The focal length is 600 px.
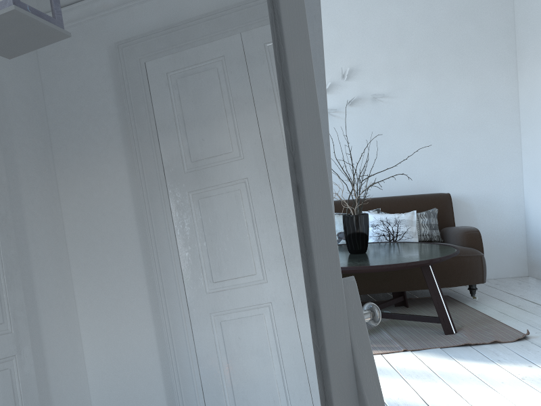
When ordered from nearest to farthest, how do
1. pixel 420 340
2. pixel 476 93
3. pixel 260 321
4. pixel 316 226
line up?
pixel 260 321
pixel 316 226
pixel 420 340
pixel 476 93

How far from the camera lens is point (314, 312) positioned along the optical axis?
0.66 meters

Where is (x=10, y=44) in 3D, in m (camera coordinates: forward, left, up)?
(0.49, 0.21, 0.13)

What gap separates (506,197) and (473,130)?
2.28ft

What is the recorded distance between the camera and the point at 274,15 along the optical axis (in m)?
0.68

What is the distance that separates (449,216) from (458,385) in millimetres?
2568

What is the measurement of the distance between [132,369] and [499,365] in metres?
2.97

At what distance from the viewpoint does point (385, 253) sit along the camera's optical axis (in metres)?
4.02

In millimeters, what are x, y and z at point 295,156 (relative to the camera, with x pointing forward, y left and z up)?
(666, -27, 51)

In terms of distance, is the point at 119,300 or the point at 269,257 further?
the point at 269,257

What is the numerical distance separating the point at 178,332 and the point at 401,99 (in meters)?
5.15

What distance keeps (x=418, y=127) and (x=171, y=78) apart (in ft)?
16.7

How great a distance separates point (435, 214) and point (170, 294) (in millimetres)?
4778

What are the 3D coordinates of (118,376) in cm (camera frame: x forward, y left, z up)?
(51, 13, -15)

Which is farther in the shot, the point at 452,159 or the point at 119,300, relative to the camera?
the point at 452,159

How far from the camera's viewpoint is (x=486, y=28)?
215 inches

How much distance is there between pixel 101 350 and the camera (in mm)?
506

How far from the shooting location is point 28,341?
1.54ft

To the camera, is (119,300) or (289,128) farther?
(289,128)

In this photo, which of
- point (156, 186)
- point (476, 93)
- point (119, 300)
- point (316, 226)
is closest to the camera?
point (119, 300)

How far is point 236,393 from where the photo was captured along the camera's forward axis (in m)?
0.59

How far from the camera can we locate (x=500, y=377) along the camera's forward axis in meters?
2.92

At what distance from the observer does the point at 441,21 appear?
544 cm
